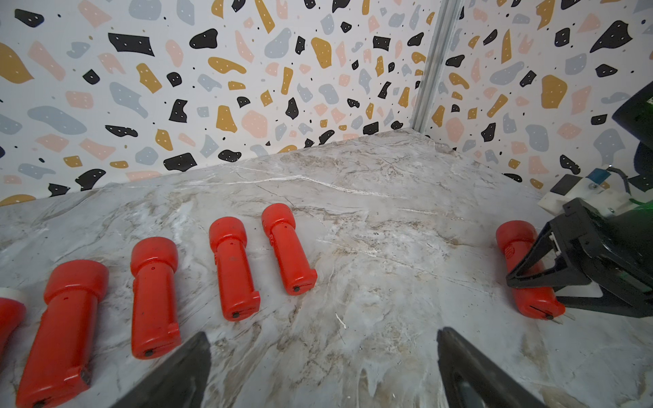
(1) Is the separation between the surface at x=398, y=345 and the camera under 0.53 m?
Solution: yes
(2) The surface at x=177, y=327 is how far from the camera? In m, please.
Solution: The camera is 0.21 m from the surface at x=177, y=327.
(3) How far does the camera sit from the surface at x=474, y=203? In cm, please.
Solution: About 42 cm.
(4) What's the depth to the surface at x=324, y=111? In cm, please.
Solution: It's 58 cm away.
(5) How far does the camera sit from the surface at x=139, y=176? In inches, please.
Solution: Somewhere near 18 in.
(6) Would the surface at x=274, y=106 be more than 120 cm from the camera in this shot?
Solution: no
